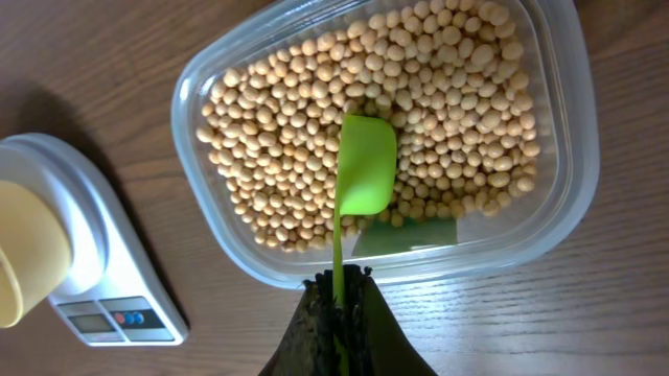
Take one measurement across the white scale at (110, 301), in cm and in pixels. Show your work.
Physical size: about 21.8 cm
Opposite edges: (21, 134), (135, 345)
Apparent size = sqrt((135 - 21)^2 + (345 - 134)^2) = 240 px
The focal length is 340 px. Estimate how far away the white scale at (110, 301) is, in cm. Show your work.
Depth = focal length * physical size / apparent size = 340 * 21.8 / 240 = 30.9 cm
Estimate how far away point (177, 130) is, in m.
0.154
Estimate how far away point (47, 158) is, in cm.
26.2
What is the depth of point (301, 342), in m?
0.066
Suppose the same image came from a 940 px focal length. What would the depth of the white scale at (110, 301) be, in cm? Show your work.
Depth = focal length * physical size / apparent size = 940 * 21.8 / 240 = 85.4 cm
